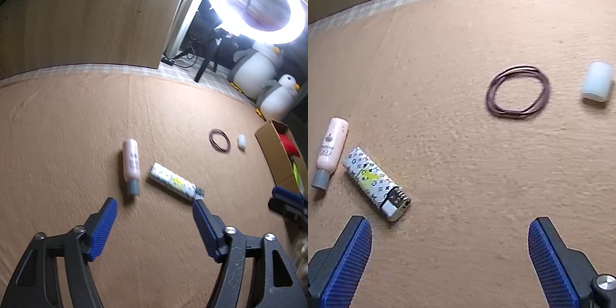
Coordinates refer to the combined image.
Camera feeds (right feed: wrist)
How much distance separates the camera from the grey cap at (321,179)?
About 25.9 centimeters.
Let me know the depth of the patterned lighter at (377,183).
About 23.4 centimeters.
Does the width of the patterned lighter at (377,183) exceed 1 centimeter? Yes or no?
Yes.
